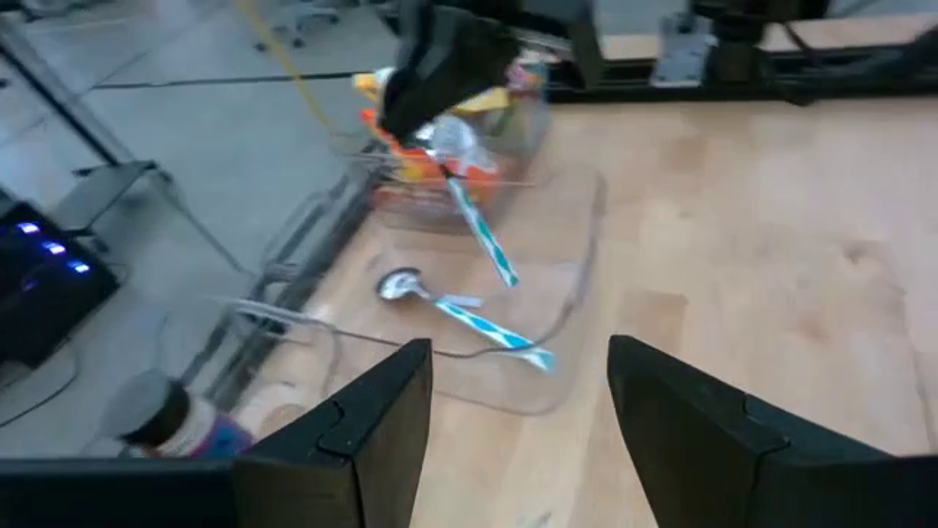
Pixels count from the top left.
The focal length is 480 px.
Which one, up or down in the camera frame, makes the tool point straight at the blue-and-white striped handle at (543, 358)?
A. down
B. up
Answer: A. down
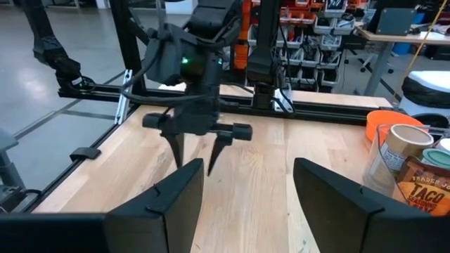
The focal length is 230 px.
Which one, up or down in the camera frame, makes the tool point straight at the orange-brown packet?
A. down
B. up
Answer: A. down
